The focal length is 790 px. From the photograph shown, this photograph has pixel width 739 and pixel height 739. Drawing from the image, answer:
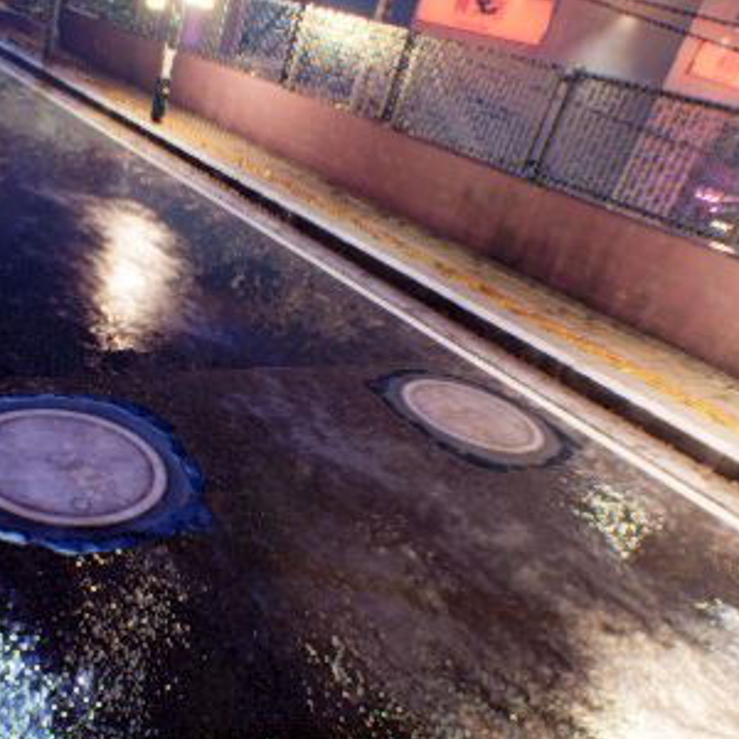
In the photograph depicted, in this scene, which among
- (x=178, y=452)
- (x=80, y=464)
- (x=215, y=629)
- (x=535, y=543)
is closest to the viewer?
(x=215, y=629)

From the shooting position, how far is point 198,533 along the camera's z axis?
363cm

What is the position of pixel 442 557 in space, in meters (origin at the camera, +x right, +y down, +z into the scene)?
(0.34, 0.97, 4.17)

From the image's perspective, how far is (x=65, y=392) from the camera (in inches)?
173

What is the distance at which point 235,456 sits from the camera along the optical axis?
4381mm

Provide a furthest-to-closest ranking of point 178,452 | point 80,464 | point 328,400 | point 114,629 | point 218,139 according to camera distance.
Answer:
point 218,139 → point 328,400 → point 178,452 → point 80,464 → point 114,629

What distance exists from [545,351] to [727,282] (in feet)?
6.93

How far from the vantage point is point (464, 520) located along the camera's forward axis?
4604 mm

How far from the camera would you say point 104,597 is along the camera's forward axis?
9.92 feet

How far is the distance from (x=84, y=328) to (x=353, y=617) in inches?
116

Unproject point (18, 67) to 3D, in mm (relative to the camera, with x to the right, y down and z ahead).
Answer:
(-7546, -6500, 16003)

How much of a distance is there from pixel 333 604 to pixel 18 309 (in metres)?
3.21

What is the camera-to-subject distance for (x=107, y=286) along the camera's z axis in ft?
20.1

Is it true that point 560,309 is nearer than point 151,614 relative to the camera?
No

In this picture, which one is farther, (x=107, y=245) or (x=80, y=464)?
(x=107, y=245)

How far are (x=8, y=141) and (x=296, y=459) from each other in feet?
24.7

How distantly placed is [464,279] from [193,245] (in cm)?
299

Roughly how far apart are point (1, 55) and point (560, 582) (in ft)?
58.0

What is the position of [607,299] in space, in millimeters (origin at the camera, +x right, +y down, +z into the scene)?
(2435, -733, 9165)

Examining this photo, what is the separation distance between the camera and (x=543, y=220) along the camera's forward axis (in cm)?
967

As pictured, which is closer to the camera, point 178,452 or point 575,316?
point 178,452

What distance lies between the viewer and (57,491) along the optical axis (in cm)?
353

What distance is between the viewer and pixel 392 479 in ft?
15.6
